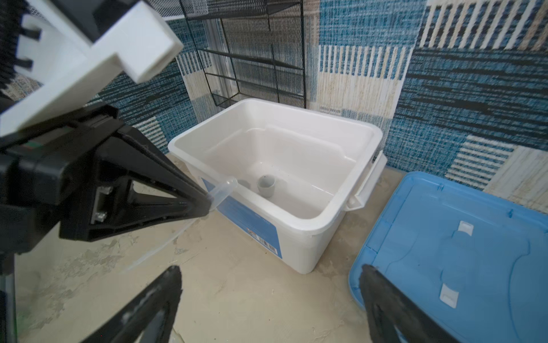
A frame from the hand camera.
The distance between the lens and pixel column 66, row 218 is 11.5 cm.
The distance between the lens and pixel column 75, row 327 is 31.4 cm.
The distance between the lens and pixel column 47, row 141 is 9.4 cm.
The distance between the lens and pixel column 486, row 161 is 39.6 cm.
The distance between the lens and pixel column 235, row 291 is 32.5 cm.
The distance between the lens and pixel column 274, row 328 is 28.3 cm.
